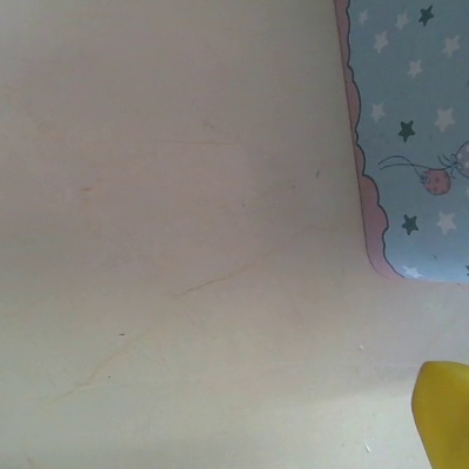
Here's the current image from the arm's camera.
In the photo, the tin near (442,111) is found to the right of the gripper.
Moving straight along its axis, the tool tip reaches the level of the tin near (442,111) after 2.6in.
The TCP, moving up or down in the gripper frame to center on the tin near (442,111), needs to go 1.6in up.
